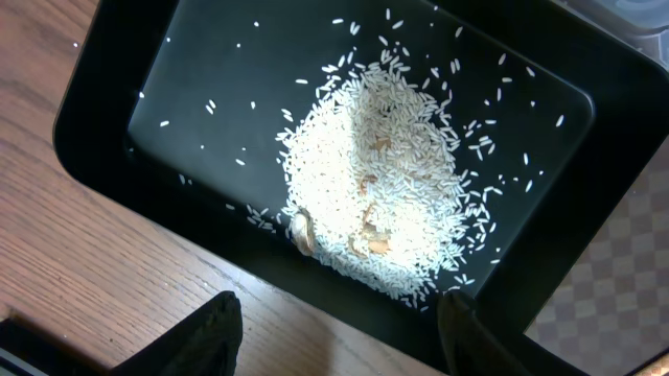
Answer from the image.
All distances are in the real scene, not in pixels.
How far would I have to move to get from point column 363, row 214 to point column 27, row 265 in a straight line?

9.3 inches

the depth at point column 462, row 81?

7.8 inches

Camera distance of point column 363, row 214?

8.2 inches

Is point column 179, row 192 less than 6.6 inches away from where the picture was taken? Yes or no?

no

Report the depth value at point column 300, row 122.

8.1 inches

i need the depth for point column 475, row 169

8.1 inches

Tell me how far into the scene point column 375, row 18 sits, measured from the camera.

7.6 inches

